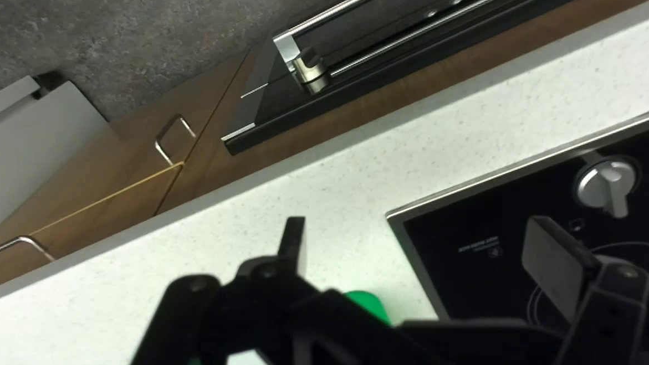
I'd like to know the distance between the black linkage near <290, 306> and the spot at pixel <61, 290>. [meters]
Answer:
0.375 metres.
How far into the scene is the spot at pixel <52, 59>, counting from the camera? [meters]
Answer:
1.205 metres.
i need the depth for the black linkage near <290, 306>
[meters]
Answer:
0.097 metres.
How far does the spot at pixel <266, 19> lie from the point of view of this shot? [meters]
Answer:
1.126 metres.
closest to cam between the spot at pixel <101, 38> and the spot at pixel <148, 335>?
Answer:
The spot at pixel <148, 335>.
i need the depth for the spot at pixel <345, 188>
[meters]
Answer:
0.322 metres.
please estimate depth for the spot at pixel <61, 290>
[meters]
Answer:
0.382 metres.
